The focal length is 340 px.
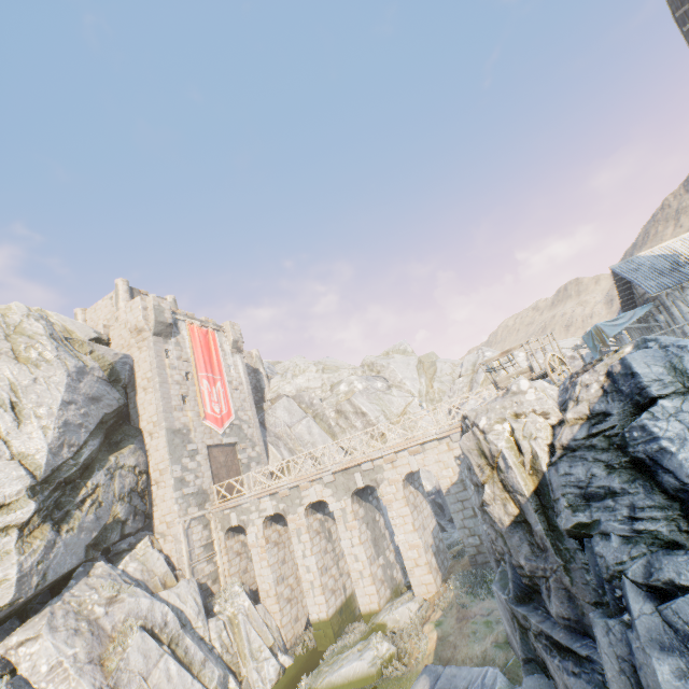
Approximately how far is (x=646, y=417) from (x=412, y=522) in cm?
1381

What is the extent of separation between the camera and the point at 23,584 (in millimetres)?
12453

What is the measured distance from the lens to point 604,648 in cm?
481

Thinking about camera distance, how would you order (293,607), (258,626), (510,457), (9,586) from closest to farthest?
1. (510,457)
2. (9,586)
3. (258,626)
4. (293,607)

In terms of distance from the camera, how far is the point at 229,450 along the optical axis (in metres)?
25.6

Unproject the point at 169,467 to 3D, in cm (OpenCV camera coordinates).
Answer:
(-1051, 740, 2069)

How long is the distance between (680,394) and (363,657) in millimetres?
13776

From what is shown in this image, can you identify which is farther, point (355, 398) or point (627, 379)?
point (355, 398)

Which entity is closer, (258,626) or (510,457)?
(510,457)

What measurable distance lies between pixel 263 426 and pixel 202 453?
944 cm

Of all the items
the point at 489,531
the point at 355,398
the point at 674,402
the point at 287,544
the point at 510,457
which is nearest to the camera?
the point at 674,402

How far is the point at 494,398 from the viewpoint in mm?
8859

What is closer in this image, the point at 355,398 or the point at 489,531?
the point at 489,531

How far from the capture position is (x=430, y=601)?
1538 centimetres

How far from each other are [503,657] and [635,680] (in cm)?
786

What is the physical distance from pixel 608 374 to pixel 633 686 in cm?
451

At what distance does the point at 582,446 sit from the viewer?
6.13 meters

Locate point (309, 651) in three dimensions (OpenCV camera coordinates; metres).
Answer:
(-1.81, 15.92, 17.84)

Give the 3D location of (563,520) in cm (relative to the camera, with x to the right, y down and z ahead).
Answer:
(369, 297, 580)

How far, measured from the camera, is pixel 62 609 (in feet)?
44.3

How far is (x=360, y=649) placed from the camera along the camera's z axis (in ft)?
44.9

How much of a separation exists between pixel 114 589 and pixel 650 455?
1955cm

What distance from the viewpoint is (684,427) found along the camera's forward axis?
491 cm
